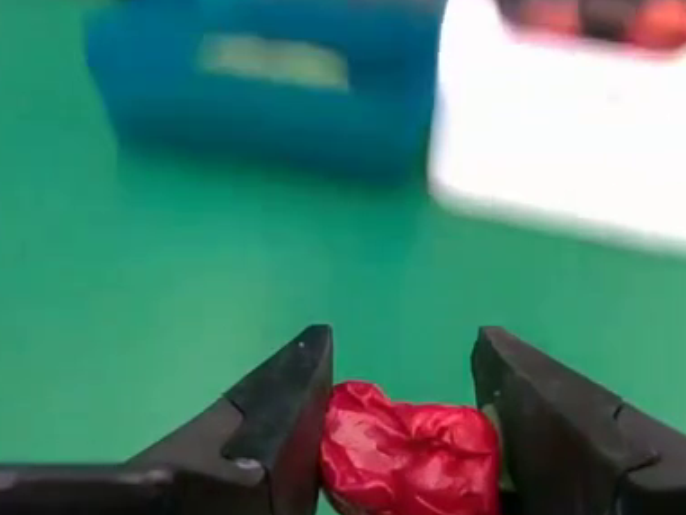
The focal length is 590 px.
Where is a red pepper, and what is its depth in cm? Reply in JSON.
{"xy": [409, 454], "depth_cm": 8.2}
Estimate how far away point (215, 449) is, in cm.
6.2
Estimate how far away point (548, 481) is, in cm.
7.5
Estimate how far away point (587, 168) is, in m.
0.295
